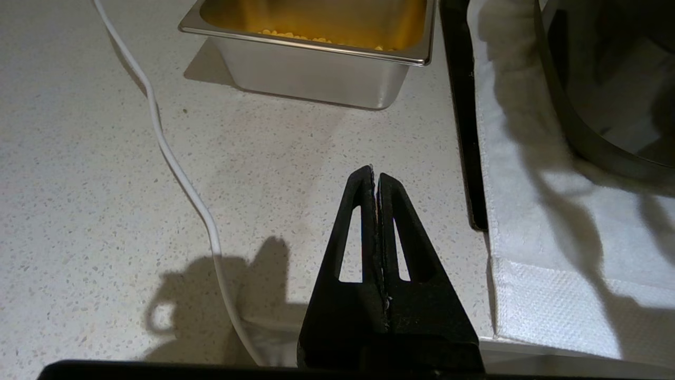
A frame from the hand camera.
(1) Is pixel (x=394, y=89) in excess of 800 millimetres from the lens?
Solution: No.
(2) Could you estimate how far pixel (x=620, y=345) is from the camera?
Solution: Depth: 27.5 centimetres.
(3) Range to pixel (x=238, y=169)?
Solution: Approximately 35.1 centimetres.
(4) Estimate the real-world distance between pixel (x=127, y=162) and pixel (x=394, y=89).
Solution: Around 29.2 centimetres, point to point.
